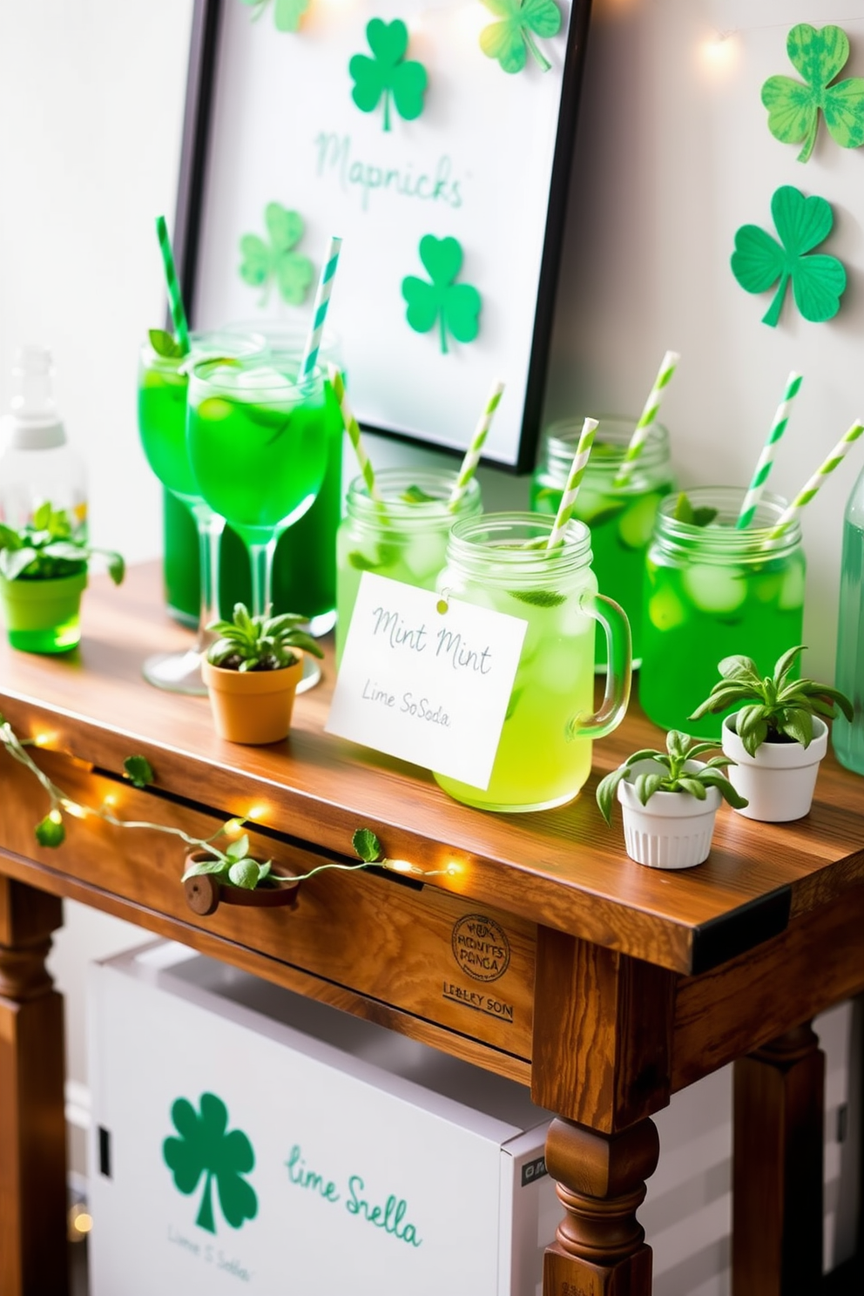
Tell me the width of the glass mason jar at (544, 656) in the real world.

That'd be about 0.09 metres.

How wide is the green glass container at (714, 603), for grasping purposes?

0.08 metres, roughly.

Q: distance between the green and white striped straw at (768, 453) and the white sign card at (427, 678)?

Just about 0.20 metres.

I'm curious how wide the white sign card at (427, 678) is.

0.10 metres, roughly.

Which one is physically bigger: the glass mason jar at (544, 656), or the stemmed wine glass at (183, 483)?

The stemmed wine glass is larger.

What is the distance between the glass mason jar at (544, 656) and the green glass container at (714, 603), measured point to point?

Straight line: 0.11 metres.

